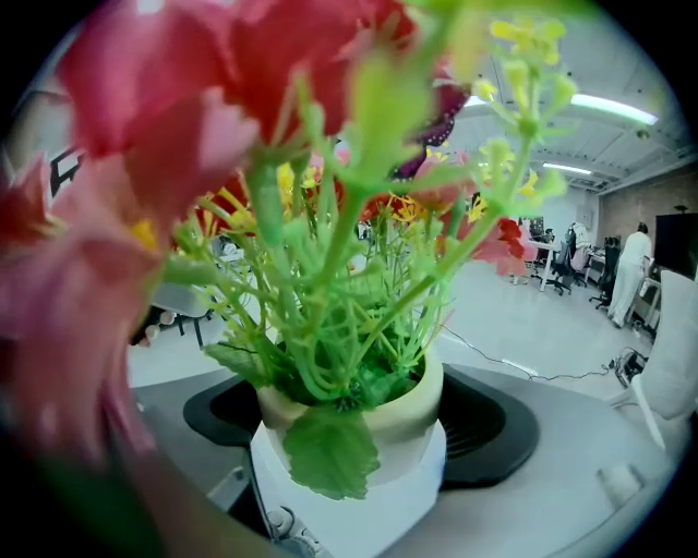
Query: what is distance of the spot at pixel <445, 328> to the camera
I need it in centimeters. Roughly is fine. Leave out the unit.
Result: 126
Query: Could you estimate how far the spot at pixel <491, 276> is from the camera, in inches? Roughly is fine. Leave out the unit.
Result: 96
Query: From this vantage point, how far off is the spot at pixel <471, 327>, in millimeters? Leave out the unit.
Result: 1226
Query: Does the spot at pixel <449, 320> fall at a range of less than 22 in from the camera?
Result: nope
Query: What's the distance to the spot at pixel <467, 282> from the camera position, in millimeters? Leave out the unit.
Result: 2203
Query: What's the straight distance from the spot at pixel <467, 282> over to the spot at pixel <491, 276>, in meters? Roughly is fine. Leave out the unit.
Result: 0.81
